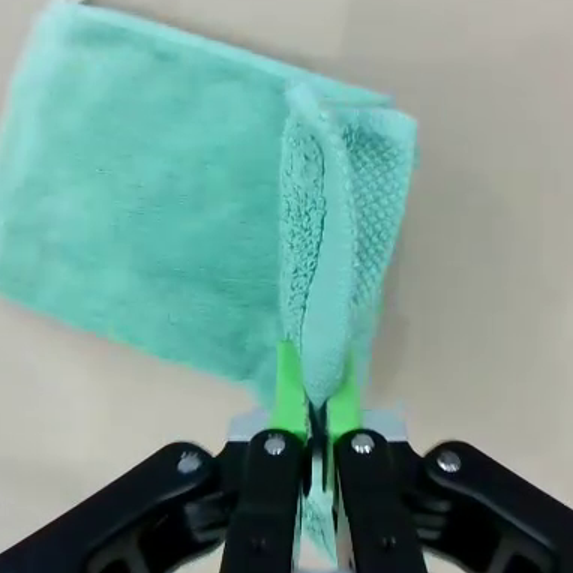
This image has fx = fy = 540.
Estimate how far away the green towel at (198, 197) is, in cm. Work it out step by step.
Physical size ≈ 17.2 cm
Edge pixels: (149, 352), (246, 51)
Size in the image = √((246 - 149)² + (352 - 51)²) = 316 px
Depth = focal length × physical size / size in the image = 540 × 17.2 / 316 = 29.4 cm
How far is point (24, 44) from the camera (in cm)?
27.2
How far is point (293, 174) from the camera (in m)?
0.132
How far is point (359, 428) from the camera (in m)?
0.112
